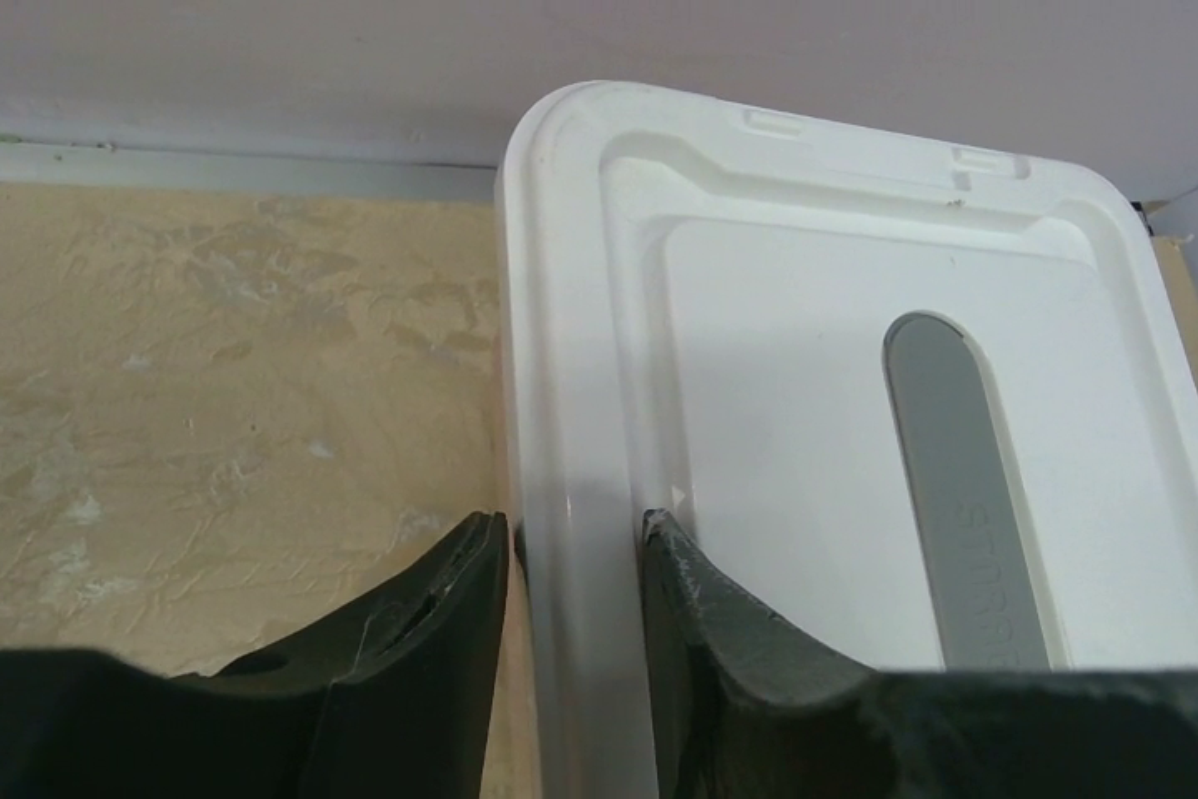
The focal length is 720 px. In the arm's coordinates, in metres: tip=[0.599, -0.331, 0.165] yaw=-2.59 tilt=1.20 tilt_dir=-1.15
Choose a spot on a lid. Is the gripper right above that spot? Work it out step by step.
Lid: pixel (841, 348)
Where the gripper would land: (572, 526)
Error right in the image ≈ 0.063 m
Error up in the image ≈ 0.046 m
Image right, in the arm's axes = (cos(yaw), sin(yaw)) = (cos(-2.59), sin(-2.59)) = (-0.852, -0.524)
Image up, in the arm's axes = (-sin(yaw), cos(yaw)) = (0.524, -0.852)
Move = error right · image right + error up · image up = 0.063 · (-0.852, -0.524) + 0.046 · (0.524, -0.852) = (-0.030, -0.072) m
Goal = tip + move = (0.599, -0.331) + (-0.030, -0.072) = (0.569, -0.403) m
Length of the move = √((-0.030)² + (-0.072)²) = 0.078 m
Lined up (within 0.02 m)? 0.078 ≥ 0.02, so no
